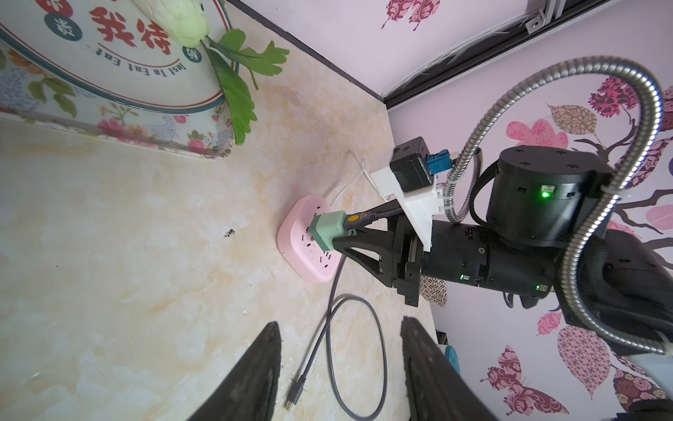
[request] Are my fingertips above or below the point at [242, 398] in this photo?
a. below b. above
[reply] b. above
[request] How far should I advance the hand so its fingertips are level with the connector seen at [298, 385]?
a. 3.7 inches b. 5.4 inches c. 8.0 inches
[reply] a. 3.7 inches
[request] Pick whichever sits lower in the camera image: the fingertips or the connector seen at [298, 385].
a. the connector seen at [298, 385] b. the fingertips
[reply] a. the connector seen at [298, 385]
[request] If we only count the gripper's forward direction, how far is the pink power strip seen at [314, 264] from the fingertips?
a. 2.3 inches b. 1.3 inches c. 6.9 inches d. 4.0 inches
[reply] c. 6.9 inches
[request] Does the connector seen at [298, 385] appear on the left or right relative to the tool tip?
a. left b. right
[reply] a. left
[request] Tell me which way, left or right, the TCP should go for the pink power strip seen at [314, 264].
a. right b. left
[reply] b. left
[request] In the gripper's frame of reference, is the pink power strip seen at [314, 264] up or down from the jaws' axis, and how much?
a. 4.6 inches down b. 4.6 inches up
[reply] a. 4.6 inches down
